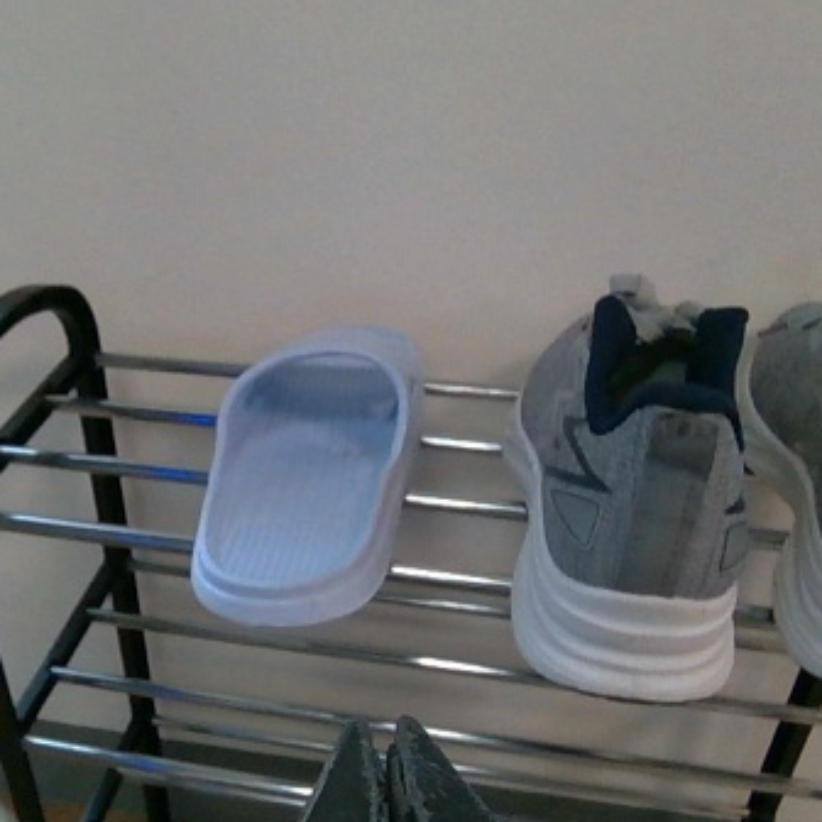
<question>Confirm or deny: the pale blue moulded slide sandal @ (321, 422) is wider than 0.039 m.
[A] Yes
[B] No</question>
<answer>A</answer>
<question>How far off is the pale blue moulded slide sandal @ (321, 422) from whoever took this picture?
[A] 0.275 m
[B] 0.497 m</question>
<answer>B</answer>
